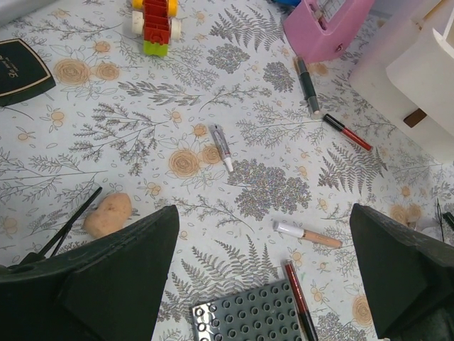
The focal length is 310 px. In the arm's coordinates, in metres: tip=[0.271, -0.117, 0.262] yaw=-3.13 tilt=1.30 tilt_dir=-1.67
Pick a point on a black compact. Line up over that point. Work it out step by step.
Black compact: pixel (7, 67)
Where the gripper would land: (184, 266)
Offset right in the image ≈ -0.223 m
Offset up in the image ≈ 0.201 m
Image right, in the arm's axes = (cos(yaw), sin(yaw)) = (cos(-3.13), sin(-3.13)) = (-1.000, -0.012)
Image up, in the arm's axes = (-sin(yaw), cos(yaw)) = (0.012, -1.000)
Move = offset right × image right + offset up × image up = -0.223 × (-1.000, -0.012) + 0.201 × (0.012, -1.000) = (0.225, -0.198) m
Target = tip + move = (0.271, -0.117) + (0.225, -0.198) = (0.496, -0.315) m
Length of the move = √(0.225² + (-0.198)²) = 0.300 m
Lined up before moving (within 0.02 m)? 0.300 ≥ 0.02, so no
